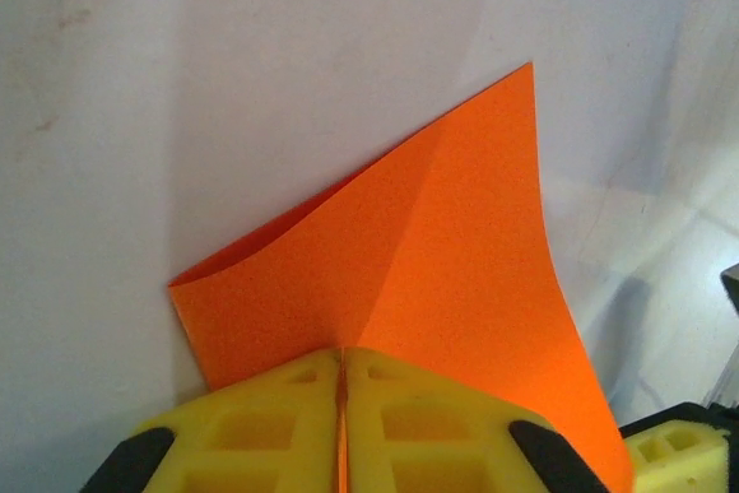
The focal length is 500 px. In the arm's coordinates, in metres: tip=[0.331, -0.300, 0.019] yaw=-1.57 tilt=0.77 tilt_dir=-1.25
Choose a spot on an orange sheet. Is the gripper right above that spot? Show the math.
Orange sheet: pixel (417, 260)
Spot straight below the gripper: (332, 368)
Error right in the picture ≈ 0.023 m
Error up in the picture ≈ 0.016 m
Picture right, in the arm's axes = (cos(yaw), sin(yaw)) = (cos(-1.57), sin(-1.57)) = (0.001, -1.000)
Picture up, in the arm's axes = (-sin(yaw), cos(yaw)) = (1.000, 0.001)
Move = error right × picture right + error up × picture up = 0.023 × (0.001, -1.000) + 0.016 × (1.000, 0.001) = (0.016, -0.023) m
New position = tip + move = (0.331, -0.300) + (0.016, -0.023) = (0.347, -0.323) m
Distance to move = √(0.016² + (-0.023)²) = 0.028 m
Lined up (within 0.02 m)? 0.028 ≥ 0.02, so no
